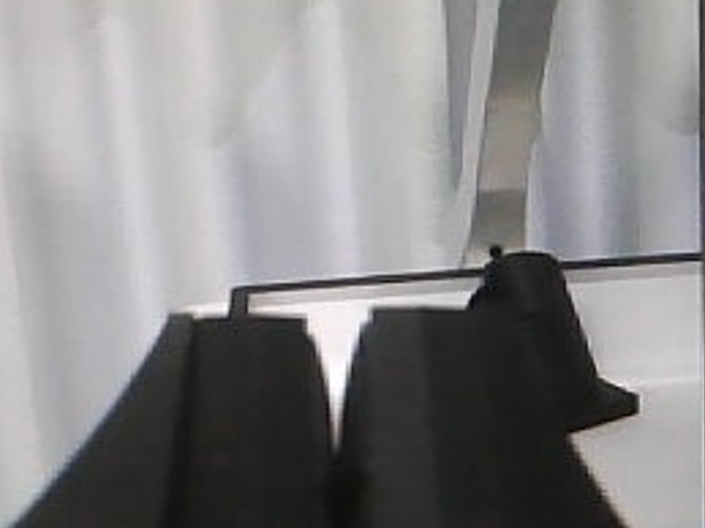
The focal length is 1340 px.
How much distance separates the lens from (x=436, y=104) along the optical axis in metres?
1.02

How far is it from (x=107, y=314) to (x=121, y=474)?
1.01 meters

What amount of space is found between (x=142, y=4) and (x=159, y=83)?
62mm

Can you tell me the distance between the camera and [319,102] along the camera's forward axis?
1.02 meters

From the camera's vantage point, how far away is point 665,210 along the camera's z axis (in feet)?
3.54

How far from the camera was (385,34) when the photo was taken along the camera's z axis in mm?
996

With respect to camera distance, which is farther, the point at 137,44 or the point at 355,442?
the point at 137,44

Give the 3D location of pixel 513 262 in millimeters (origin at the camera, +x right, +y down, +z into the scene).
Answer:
(86, -1, 727)

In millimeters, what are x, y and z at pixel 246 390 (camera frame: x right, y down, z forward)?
(-8, 9, 101)

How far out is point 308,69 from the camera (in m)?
1.00

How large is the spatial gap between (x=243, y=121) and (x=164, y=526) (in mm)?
946

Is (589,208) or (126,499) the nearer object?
(126,499)

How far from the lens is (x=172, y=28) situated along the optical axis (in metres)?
0.99

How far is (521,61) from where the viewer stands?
714mm

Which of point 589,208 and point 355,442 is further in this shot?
point 589,208

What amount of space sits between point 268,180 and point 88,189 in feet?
0.46

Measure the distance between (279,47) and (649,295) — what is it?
365 mm

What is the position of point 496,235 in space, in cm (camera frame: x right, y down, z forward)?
(9.0, -1.8, 84.8)

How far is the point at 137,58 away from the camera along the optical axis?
3.278 feet

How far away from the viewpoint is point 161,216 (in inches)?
41.36
